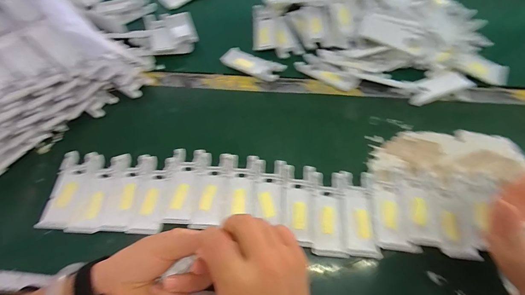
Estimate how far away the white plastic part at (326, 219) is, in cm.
34.5
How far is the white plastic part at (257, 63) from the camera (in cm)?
47.3
